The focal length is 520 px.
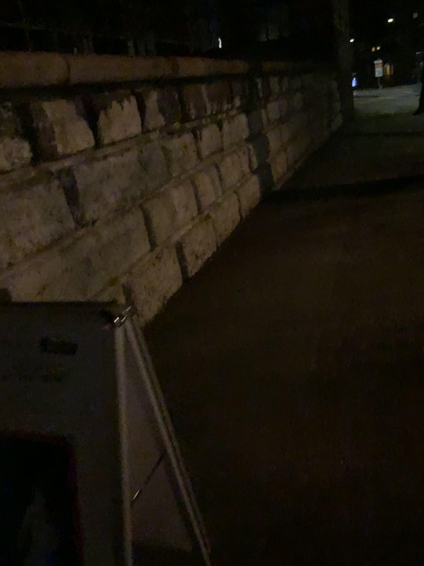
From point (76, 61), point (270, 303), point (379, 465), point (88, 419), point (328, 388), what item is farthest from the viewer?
point (270, 303)

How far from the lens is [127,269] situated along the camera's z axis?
3.72m

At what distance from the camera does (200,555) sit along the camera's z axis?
5.37ft

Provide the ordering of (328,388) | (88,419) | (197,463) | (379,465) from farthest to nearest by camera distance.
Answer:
(328,388)
(197,463)
(379,465)
(88,419)

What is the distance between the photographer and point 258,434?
2.47m

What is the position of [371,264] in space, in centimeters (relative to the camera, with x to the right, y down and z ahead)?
(141, -16, 455)

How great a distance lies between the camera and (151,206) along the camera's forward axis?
421 centimetres

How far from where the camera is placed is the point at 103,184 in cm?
355

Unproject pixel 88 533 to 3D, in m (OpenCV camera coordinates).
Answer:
(-0.25, 0.50, 1.05)

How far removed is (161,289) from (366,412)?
7.09 feet

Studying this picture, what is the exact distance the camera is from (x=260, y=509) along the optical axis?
2.03 meters

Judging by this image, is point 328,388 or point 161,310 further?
point 161,310

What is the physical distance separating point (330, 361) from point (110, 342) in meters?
2.25

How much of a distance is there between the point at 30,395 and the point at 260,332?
2.60 m

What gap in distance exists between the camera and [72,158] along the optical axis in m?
3.22

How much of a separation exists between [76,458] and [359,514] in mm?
1322

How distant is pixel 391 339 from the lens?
10.5ft

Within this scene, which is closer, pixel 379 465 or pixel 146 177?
pixel 379 465

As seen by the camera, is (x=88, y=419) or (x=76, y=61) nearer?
(x=88, y=419)

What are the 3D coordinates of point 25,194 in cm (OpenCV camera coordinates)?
(-100, -48, 278)

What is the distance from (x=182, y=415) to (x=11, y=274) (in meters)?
1.13

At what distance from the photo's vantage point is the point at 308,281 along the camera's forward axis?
4.35 meters

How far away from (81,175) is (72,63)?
2.18ft
